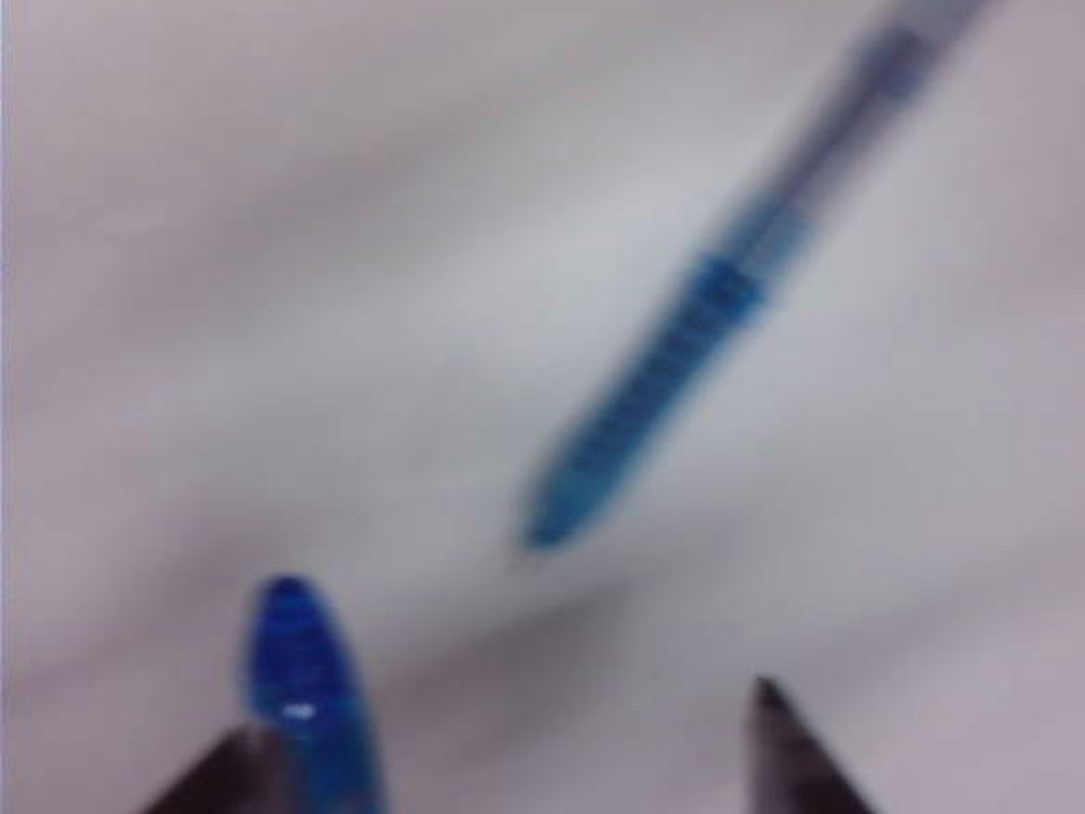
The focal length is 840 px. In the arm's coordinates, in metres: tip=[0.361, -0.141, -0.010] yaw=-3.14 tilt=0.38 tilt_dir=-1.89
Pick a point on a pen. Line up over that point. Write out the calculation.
Pen: at (688, 350)
Spot straight below the gripper: (522, 591)
Error right in the image ≈ 0.024 m
Error up in the image ≈ 0.037 m
Image right, in the arm's axes = (cos(yaw), sin(yaw)) = (cos(-3.14), sin(-3.14)) = (-1.000, -0.002)
Image up, in the arm's axes = (-sin(yaw), cos(yaw)) = (0.002, -1.000)
Move = error right * image right + error up * image up = 0.024 * (-1.000, -0.002) + 0.037 * (0.002, -1.000) = (-0.024, -0.037) m
New position = tip + move = (0.361, -0.141) + (-0.024, -0.037) = (0.337, -0.178) m
Distance to move = sqrt((-0.024)^2 + (-0.037)^2) = 0.044 m
Lined up already (within 0.02 m)? 0.044 >= 0.02, so no
